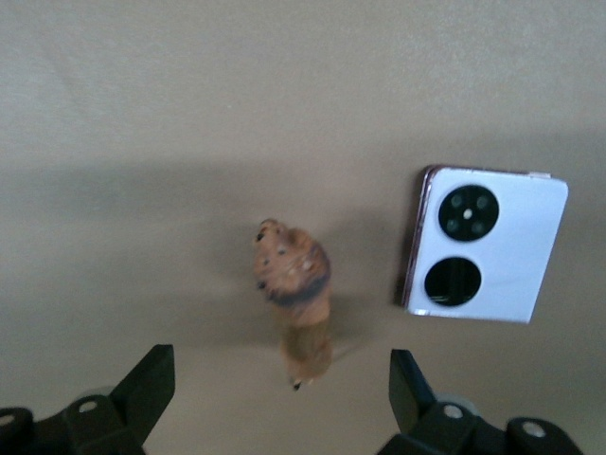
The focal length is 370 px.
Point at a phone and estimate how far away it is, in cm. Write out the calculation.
Location: (487, 225)
Endpoints: (472, 318), (497, 171)
Span in the image = √((497 − 472)² + (318 − 171)²) = 149 px
Actual span ≈ 8.4 cm
Depth = focal length × actual span / span in the image = 370 × 8.4 / 149 = 20.9 cm
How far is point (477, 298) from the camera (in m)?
0.208
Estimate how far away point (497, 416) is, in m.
0.249
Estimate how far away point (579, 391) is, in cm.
24.2
